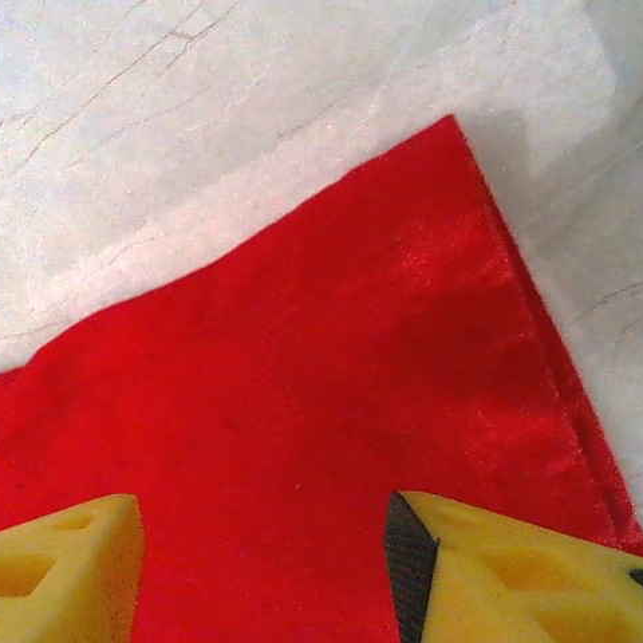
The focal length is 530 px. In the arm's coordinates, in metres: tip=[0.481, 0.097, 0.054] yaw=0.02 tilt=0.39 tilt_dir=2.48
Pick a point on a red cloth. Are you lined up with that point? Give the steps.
Red cloth: at (370, 351)
Where the gripper would land: (310, 434)
Offset right in the picture ~ 0.014 m
Offset up in the picture ~ 0.022 m
Picture right, in the arm's axes = (cos(yaw), sin(yaw)) = (cos(0.02), sin(0.02)) = (1.000, 0.020)
Picture up, in the arm's axes = (-sin(yaw), cos(yaw)) = (-0.020, 1.000)
Move = offset right * picture right + offset up * picture up = 0.014 * (1.000, 0.020) + 0.022 * (-0.020, 1.000) = (0.014, 0.022) m
Target = tip + move = (0.481, 0.097) + (0.014, 0.022) = (0.495, 0.119) m
Distance to move = sqrt(0.014**2 + 0.022**2) = 0.026 m
Lined up (within 0.02 m)? 0.026 >= 0.02, so no
